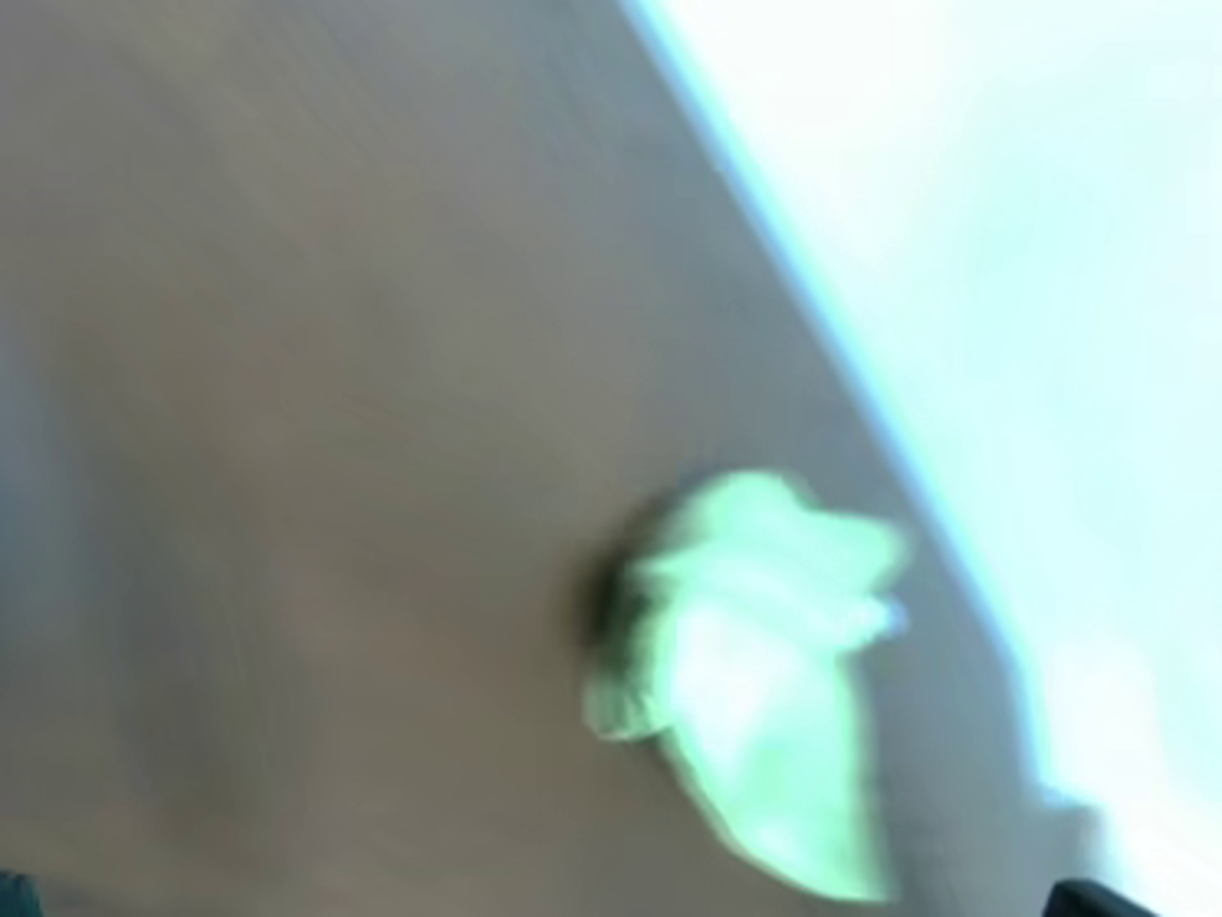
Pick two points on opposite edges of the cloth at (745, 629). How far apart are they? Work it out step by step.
Actual span ≈ 16.5 cm
Edge pixels: (734, 851), (753, 473)
Span in the image = √((753 - 734)² + (851 - 473)²) = 378 px
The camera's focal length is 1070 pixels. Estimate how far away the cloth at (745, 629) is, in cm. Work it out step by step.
Depth = focal length × actual span / span in the image = 1070 × 16.5 / 378 = 46.7 cm
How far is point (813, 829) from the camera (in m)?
0.511
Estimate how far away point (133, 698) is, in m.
0.223
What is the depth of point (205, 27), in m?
0.289
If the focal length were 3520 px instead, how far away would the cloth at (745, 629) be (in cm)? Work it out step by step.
Depth = focal length × actual span / span in the image = 3520 × 16.5 / 378 = 153.7 cm
